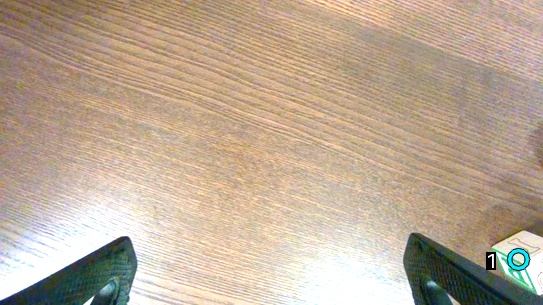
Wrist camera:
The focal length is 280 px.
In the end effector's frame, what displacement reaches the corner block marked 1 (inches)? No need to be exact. right: 7 inches, down: 4 inches and forward: 3 inches
